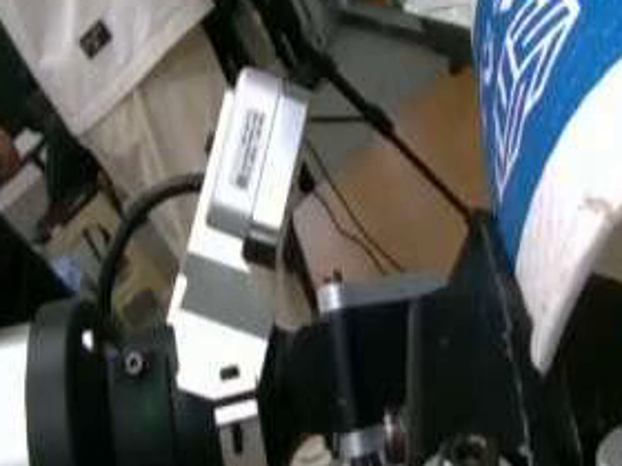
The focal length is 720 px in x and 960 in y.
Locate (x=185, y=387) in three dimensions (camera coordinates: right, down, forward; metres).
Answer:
(-0.040, 0.038, 0.246)

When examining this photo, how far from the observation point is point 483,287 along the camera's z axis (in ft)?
0.40

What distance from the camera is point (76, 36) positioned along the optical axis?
120.3 centimetres

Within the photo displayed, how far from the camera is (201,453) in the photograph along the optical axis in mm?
247

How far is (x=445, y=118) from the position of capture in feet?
8.74

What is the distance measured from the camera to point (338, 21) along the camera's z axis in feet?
14.86

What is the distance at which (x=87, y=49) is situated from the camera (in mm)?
1212

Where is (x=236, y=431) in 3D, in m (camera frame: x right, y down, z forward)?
(-0.024, 0.050, 0.244)

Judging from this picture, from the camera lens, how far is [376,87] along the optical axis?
11.191ft

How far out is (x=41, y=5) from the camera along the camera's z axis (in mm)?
1190

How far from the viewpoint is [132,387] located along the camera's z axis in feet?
0.81

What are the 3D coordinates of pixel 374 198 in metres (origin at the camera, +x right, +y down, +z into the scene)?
(0.235, -0.093, 2.614)
